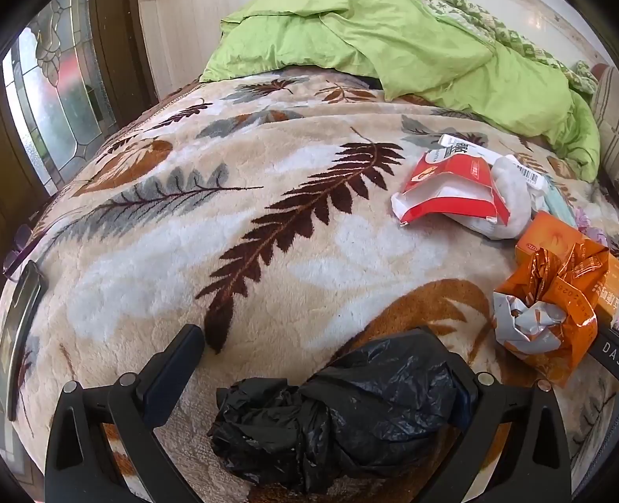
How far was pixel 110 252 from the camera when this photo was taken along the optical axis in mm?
136

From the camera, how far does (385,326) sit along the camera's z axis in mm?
108

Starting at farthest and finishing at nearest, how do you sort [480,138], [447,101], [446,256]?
[447,101] > [480,138] > [446,256]

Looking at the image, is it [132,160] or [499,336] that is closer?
[499,336]

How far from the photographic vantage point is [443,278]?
4.98 inches

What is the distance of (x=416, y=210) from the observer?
0.144 m

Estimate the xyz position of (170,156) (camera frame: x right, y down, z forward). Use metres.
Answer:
(-0.152, -0.105, 0.220)

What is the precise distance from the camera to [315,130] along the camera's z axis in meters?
0.231

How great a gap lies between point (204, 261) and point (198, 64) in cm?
100.4

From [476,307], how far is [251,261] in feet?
0.438

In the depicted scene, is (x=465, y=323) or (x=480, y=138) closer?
(x=465, y=323)

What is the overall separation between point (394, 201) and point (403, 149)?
97mm

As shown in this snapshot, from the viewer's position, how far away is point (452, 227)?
0.155 metres

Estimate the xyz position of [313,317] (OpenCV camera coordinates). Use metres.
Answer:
(0.002, 0.031, 0.112)

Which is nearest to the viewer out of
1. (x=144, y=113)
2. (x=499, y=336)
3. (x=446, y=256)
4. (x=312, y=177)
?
(x=499, y=336)

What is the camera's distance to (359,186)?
0.178 meters

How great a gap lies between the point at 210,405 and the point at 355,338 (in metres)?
0.072

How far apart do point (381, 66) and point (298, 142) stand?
0.280 metres

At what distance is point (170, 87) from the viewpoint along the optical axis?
2.377ft

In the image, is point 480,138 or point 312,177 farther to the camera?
point 480,138

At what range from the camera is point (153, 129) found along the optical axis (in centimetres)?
30.7

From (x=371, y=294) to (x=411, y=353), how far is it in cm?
4.7

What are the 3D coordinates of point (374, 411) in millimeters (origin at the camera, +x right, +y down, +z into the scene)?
(21, 50, 62)
